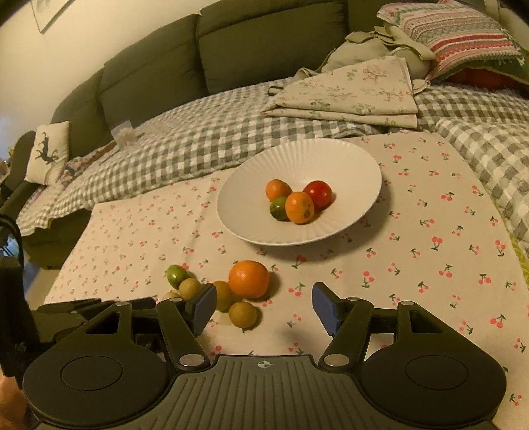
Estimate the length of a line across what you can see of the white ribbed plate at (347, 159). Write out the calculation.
Real size ≈ 20.8 cm
Edges: (217, 213), (381, 172)
Apparent size = √((381 − 217)² + (213 − 172)²) = 169 px
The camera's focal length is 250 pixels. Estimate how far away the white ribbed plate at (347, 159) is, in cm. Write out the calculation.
Depth = focal length × real size ÷ apparent size = 250 × 20.8 ÷ 169 = 30.8 cm
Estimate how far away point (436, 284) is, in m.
0.189
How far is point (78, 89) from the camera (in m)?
0.956
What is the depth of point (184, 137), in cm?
50.4
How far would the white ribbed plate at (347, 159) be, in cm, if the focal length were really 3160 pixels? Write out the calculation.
Depth = focal length × real size ÷ apparent size = 3160 × 20.8 ÷ 169 = 388.9 cm
